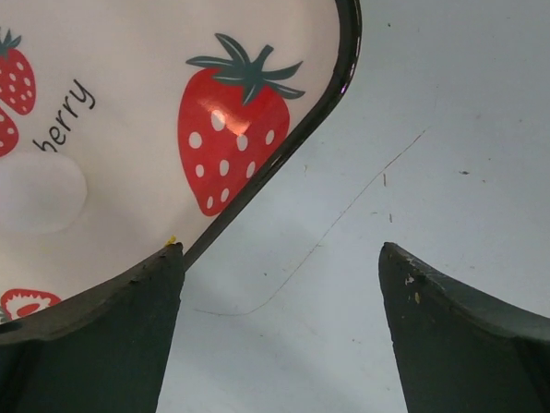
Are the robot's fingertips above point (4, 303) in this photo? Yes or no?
Yes.
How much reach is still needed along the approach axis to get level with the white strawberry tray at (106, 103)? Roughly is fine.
9cm more.
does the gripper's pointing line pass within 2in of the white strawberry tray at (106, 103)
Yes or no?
no
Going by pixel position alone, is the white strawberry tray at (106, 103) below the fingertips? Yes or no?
No.
